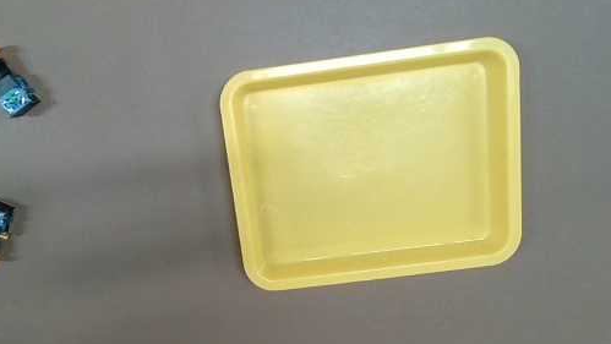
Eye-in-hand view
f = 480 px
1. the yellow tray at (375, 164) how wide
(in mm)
about 331mm
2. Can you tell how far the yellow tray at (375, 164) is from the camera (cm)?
about 56.9cm
